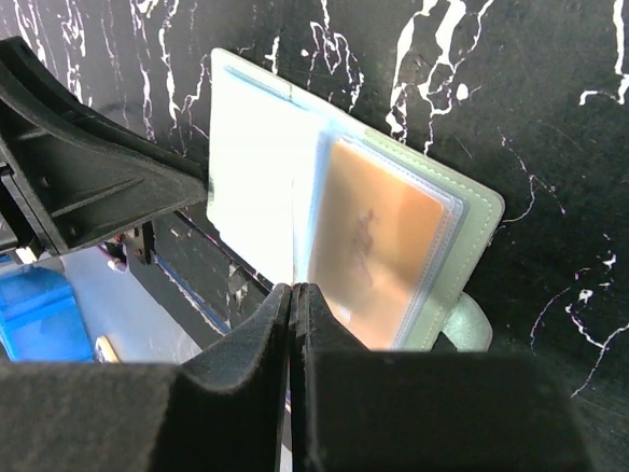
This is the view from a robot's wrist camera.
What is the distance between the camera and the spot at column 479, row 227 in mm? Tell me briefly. I'd estimate 139 millimetres.
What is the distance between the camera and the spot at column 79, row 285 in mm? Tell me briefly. I'd estimate 661 millimetres.
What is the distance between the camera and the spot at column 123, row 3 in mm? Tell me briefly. I'd estimate 269 millimetres.
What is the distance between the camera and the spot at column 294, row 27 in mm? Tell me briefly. I'd estimate 175 millimetres.
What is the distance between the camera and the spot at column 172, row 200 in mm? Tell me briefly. I'd estimate 244 millimetres.
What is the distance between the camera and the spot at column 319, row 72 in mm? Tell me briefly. I'd estimate 173 millimetres.
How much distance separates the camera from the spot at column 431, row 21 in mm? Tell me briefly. 134 millimetres from the camera.
